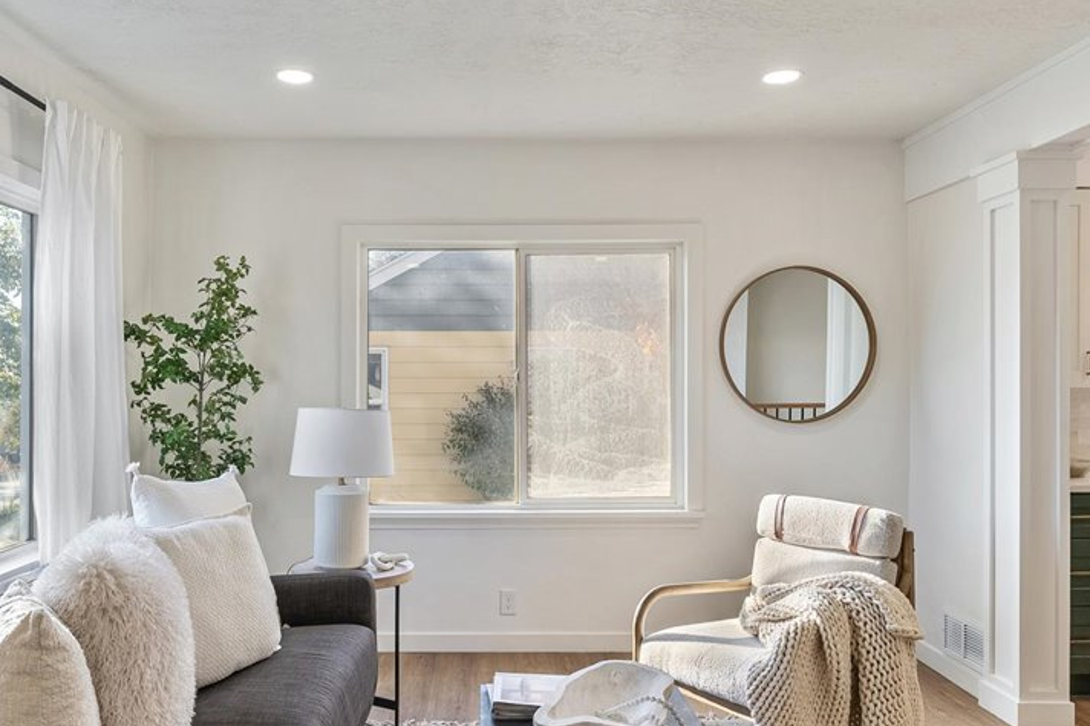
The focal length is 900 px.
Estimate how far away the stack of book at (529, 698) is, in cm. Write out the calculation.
Edges: (484, 687), (561, 687)
Real size: about 21.3 cm
Size in pixels = 561 - 484 = 77 px
Depth = focal length * real size / size in pixels = 900 * 21.3 / 77 = 249.0 cm
